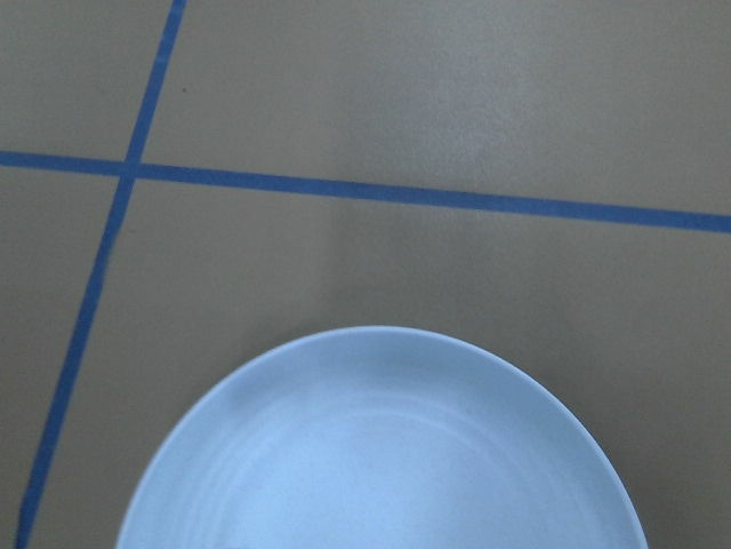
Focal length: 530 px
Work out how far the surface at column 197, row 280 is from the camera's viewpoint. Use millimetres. 303 millimetres
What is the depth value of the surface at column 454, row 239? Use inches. 11.8 inches
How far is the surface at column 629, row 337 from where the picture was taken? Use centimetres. 28.0 centimetres
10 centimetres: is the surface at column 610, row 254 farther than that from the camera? yep
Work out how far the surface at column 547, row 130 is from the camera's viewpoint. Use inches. 12.4 inches
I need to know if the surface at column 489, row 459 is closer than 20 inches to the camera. yep
